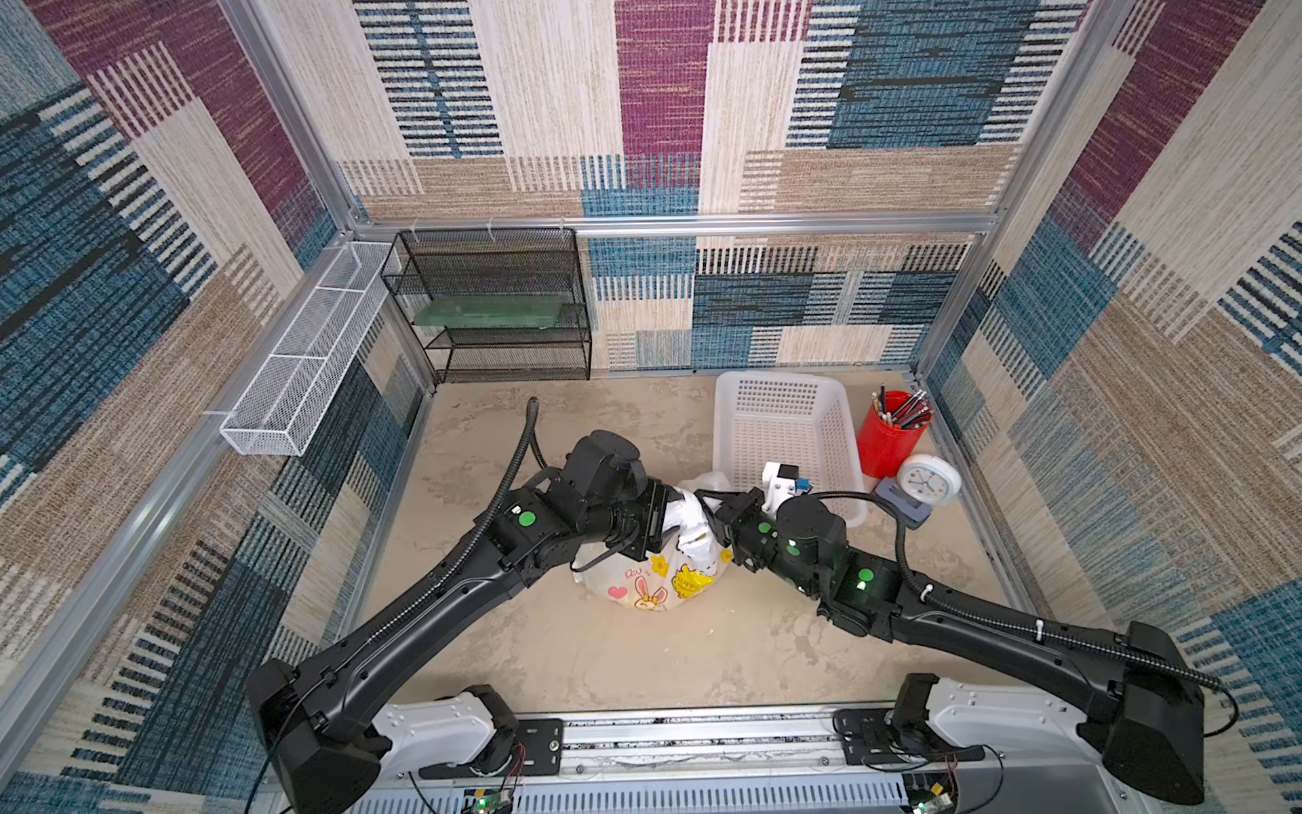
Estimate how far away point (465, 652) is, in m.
0.838
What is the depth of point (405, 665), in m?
0.421
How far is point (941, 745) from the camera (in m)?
0.646
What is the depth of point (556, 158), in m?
0.875
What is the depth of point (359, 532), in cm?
97.2
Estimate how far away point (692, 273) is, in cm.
107.4
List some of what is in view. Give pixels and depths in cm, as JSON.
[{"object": "white round clock", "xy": [933, 480], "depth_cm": 96.2}, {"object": "white wire mesh tray", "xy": [270, 419], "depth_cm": 70.5}, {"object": "green board on shelf", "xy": [464, 311], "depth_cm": 98.9}, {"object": "red pen cup", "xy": [888, 450], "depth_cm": 98.7}, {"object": "aluminium front rail", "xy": [728, 762], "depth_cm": 73.8}, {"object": "black wire mesh shelf", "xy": [489, 301], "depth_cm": 108.2}]
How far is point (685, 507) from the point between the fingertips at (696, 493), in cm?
5.5
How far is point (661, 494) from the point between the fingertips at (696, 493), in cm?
11.7
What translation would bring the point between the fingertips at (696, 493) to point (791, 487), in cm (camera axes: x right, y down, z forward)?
12.7, -1.3, -3.5
